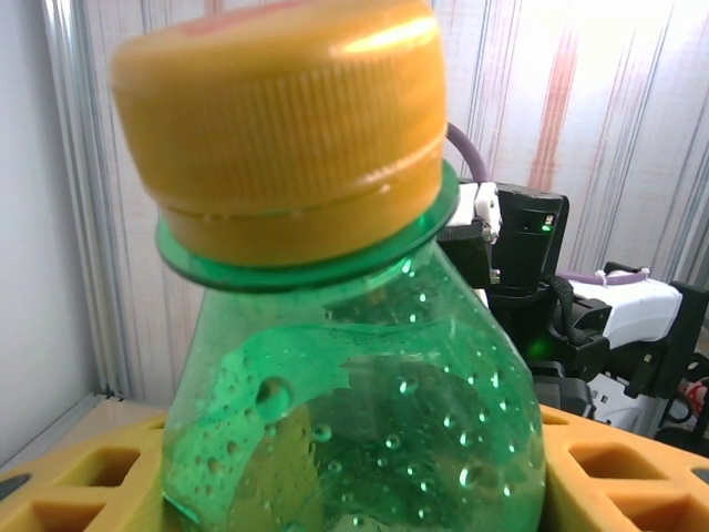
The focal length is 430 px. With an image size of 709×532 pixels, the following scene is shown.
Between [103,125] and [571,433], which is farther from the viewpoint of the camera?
[103,125]

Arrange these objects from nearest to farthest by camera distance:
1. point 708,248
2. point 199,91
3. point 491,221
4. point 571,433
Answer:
point 199,91, point 571,433, point 491,221, point 708,248

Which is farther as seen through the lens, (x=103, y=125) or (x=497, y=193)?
(x=103, y=125)

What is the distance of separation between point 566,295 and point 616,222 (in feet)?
1.626

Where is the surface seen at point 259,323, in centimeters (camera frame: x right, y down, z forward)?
(-1.3, 0.9, 6.2)

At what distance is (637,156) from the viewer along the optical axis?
63.3 cm

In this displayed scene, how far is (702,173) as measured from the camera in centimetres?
62.6

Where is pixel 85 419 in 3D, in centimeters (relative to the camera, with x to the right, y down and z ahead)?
(-49.8, 29.4, 80.5)

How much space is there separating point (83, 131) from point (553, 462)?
87.2 cm

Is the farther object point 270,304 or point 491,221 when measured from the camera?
point 491,221

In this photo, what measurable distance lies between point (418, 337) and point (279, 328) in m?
0.020

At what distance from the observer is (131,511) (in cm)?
6.0

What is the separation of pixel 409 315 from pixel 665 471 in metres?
0.045

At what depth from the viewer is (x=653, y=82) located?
59.8 centimetres

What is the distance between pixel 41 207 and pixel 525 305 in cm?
85.0

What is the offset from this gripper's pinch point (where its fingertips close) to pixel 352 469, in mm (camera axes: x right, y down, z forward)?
(0, -6, -35)

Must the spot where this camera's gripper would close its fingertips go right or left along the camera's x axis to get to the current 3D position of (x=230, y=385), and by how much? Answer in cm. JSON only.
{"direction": "left", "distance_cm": 1.8}

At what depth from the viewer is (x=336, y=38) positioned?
0.046 metres

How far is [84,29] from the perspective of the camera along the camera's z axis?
694mm

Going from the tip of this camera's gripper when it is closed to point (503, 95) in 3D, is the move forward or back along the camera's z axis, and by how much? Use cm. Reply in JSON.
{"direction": "forward", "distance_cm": 54.1}

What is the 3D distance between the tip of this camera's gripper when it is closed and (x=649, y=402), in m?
0.485

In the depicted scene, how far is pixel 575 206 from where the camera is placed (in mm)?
671

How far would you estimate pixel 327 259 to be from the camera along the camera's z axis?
0.056 metres

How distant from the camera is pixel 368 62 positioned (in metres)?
0.047

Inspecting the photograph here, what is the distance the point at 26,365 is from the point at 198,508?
92.2 centimetres

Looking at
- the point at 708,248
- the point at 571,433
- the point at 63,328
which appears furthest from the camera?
the point at 63,328

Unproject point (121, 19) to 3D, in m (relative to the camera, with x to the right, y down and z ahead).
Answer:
(-0.364, -0.388, 0.680)
